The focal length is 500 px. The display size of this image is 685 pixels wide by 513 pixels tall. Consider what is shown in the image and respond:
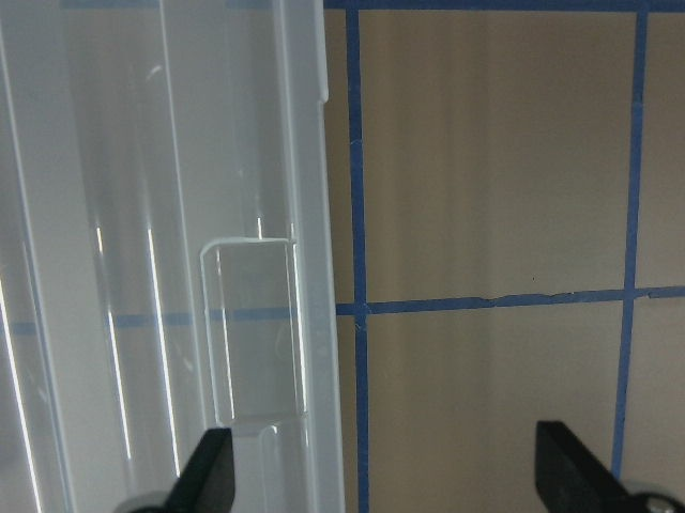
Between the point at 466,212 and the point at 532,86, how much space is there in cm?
11.3

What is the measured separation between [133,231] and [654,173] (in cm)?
43.2

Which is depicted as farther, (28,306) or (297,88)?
(28,306)

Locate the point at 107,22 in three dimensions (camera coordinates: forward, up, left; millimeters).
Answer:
(360, 170, 172)

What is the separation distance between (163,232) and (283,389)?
0.162 m

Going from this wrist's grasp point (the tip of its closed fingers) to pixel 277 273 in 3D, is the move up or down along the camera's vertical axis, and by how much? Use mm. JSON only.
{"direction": "up", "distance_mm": 44}

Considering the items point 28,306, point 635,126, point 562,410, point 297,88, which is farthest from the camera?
point 562,410

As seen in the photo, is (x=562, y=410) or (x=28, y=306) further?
(x=562, y=410)

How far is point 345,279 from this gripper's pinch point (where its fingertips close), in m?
0.253

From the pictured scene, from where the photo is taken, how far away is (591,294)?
43.4 cm

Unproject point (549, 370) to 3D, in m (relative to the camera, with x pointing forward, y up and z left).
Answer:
(0.443, -0.101, -0.182)

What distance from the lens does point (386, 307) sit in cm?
41.8

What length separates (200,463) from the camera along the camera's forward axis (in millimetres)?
124

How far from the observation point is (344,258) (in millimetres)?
407

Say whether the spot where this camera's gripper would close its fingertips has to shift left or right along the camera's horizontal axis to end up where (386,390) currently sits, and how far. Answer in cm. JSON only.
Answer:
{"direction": "right", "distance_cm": 2.5}

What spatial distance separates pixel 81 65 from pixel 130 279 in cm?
16.2

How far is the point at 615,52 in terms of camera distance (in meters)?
0.401

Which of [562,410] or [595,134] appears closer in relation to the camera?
[595,134]

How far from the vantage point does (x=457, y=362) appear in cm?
43.2

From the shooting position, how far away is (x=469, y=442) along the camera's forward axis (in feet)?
1.465

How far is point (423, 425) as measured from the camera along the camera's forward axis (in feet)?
1.441

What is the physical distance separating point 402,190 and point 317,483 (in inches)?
9.48

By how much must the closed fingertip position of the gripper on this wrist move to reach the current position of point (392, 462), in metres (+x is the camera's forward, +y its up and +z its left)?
(0.282, -0.125, -0.030)

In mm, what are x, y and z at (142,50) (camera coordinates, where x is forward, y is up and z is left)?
(366, 152, 149)

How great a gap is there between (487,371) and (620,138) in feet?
0.742

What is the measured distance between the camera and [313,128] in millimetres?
201

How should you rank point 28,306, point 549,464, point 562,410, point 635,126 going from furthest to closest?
point 562,410 → point 635,126 → point 28,306 → point 549,464
